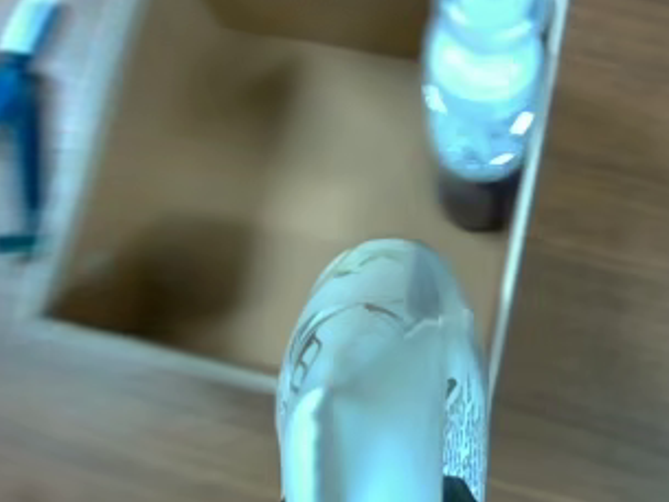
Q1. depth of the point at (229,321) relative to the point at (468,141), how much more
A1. 11.1 centimeters.

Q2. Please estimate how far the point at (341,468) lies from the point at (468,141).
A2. 22.0 centimeters.

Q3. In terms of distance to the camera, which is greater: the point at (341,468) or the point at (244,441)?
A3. The point at (244,441).

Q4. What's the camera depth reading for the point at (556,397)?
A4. 35.3 centimeters.

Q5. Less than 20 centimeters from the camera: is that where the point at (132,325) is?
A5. No.

